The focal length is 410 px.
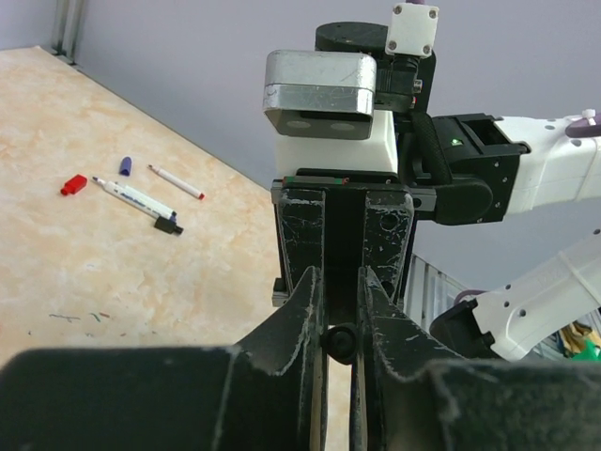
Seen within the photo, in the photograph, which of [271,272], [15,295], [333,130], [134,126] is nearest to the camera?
[333,130]

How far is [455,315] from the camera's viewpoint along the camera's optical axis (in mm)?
440

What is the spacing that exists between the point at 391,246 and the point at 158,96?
2.311 ft

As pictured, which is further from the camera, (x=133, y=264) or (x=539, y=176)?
(x=133, y=264)

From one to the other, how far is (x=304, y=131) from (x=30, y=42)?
2.425 feet

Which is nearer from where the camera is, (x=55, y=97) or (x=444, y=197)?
(x=444, y=197)

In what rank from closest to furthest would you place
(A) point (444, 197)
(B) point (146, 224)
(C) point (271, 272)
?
(A) point (444, 197)
(B) point (146, 224)
(C) point (271, 272)

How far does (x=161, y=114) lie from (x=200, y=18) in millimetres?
194

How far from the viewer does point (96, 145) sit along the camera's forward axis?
1.928 ft

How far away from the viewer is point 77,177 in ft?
1.687

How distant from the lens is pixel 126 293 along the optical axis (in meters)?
0.442

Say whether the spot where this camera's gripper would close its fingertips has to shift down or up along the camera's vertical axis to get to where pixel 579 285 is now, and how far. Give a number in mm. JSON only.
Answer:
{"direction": "down", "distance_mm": 37}

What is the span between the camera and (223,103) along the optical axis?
29.08 inches

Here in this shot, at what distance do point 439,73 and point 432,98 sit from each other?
3.8cm

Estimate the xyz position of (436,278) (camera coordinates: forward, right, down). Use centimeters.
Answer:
(74.7, 25.8, 10.1)

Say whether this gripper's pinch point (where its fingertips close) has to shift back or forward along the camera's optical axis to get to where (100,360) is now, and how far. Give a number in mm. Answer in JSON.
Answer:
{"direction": "back", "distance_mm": 113}

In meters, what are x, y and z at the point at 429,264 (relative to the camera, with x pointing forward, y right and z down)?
(0.774, 0.254, 0.076)

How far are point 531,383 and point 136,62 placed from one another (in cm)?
84.2

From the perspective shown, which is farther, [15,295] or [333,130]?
[15,295]

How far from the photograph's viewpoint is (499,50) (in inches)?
22.15

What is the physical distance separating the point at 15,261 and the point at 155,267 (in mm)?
128

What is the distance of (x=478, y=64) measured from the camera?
0.581 metres

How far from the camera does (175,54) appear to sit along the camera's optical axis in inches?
28.47

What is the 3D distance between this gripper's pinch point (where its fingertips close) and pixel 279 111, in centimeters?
6.6

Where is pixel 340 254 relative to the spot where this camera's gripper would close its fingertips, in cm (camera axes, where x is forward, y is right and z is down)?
(5.3, 0.5, -0.5)

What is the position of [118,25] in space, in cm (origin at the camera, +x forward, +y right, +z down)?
(72.9, -31.1, -34.5)

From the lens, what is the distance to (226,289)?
504mm
